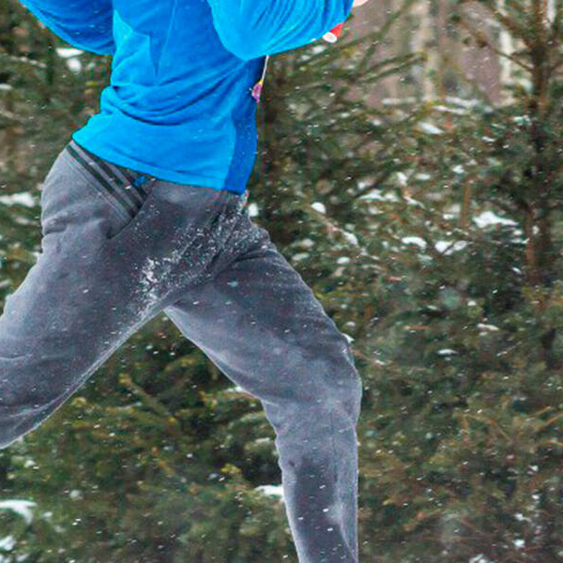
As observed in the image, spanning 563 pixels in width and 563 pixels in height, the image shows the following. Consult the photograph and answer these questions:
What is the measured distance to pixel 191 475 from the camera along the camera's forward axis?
10.8 meters

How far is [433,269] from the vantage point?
29.9ft

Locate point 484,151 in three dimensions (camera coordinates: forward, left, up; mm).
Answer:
(9106, -576, 368)

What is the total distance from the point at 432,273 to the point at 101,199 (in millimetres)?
2975

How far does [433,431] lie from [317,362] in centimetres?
243

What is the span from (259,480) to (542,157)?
2.45 meters

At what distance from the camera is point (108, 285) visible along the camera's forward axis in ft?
20.3

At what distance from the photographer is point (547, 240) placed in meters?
9.21

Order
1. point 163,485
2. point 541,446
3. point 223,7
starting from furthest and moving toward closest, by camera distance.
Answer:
point 163,485
point 541,446
point 223,7

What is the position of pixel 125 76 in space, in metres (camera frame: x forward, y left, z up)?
(6.43, 0.31, 0.41)

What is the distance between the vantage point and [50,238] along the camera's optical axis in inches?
250

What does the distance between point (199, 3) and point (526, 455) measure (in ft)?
9.19

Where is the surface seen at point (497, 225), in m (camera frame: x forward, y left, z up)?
(9.29, -0.63, 0.16)

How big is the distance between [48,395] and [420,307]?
2.93 meters

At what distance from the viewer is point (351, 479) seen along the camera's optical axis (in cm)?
669

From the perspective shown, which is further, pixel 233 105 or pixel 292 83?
pixel 292 83

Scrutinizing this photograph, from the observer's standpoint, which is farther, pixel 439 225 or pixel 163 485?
pixel 163 485

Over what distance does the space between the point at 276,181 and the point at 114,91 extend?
4.46m

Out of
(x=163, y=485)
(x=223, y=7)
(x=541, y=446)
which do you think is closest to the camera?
(x=223, y=7)

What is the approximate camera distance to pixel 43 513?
11.1 m

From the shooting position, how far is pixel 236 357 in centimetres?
656

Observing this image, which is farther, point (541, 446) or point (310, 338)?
point (541, 446)

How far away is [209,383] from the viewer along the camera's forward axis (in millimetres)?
11168
